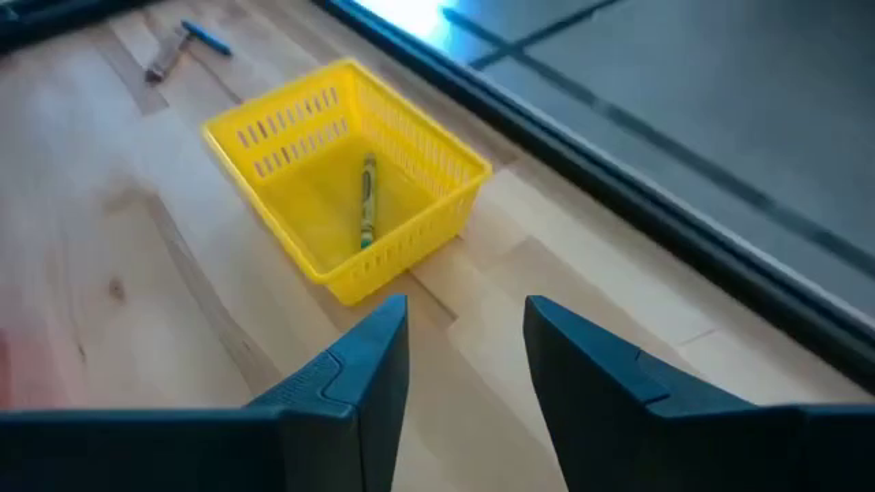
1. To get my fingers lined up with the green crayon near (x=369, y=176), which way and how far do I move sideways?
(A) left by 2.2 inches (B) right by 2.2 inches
(A) left by 2.2 inches
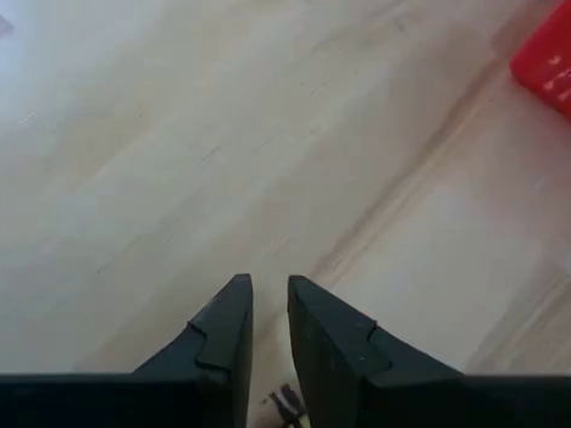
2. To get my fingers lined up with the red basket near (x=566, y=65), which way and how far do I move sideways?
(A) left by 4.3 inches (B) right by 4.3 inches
(B) right by 4.3 inches
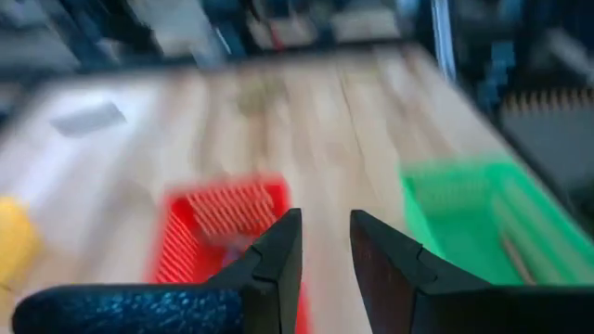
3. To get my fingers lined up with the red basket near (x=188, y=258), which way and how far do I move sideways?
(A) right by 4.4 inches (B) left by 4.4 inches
(B) left by 4.4 inches
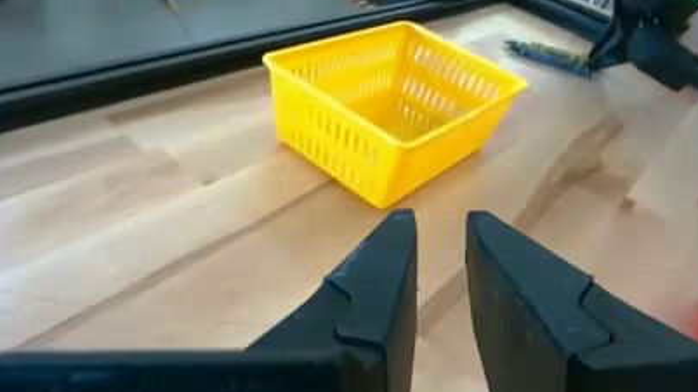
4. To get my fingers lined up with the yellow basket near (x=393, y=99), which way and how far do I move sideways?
left by 0.4 inches
